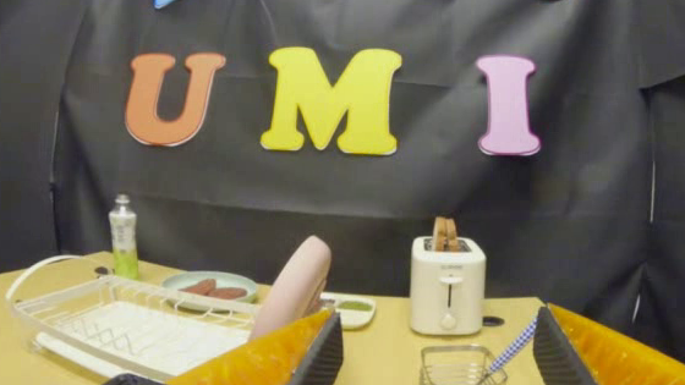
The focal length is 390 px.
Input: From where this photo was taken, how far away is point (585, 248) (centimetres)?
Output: 90.2 centimetres
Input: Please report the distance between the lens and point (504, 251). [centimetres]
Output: 94.1 centimetres
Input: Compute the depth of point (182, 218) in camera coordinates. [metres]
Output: 1.025 metres
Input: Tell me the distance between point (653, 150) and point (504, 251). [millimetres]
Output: 540 millimetres
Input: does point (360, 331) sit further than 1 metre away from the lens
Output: No
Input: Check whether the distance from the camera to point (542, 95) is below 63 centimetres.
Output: No
